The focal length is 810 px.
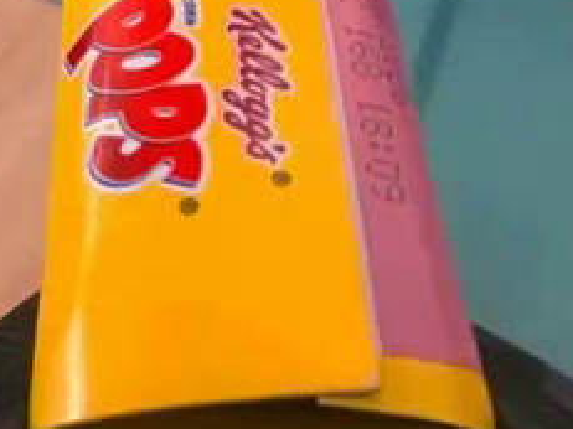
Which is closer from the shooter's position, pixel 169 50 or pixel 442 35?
pixel 169 50

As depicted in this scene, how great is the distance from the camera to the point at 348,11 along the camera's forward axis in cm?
8.6

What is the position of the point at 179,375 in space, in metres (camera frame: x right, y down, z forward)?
(-0.009, 0.013, 0.064)

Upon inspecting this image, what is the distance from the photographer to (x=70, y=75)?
0.269 ft

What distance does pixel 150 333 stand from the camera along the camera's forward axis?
65 mm

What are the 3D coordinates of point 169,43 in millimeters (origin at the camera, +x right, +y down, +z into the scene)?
(-12, -17, 79)

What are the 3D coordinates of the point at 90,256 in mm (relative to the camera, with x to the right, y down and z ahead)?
(-17, 4, 69)

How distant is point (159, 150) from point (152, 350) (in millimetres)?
19

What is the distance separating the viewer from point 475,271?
316mm

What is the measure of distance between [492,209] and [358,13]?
0.257m

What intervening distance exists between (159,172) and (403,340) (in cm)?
2.5

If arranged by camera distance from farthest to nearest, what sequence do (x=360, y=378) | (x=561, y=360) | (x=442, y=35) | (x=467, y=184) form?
(x=442, y=35) → (x=467, y=184) → (x=561, y=360) → (x=360, y=378)

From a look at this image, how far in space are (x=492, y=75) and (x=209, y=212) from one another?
0.325 meters

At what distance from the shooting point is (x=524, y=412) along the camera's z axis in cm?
7.1

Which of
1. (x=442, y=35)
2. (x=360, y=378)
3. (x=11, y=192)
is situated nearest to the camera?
(x=360, y=378)

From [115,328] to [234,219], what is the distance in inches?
0.55

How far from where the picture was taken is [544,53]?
383mm

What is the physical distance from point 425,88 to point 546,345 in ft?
0.408

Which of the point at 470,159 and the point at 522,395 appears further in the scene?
the point at 470,159

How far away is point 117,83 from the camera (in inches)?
3.07

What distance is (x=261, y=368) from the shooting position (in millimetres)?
64

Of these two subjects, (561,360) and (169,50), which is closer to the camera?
(169,50)

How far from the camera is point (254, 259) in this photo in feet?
0.225
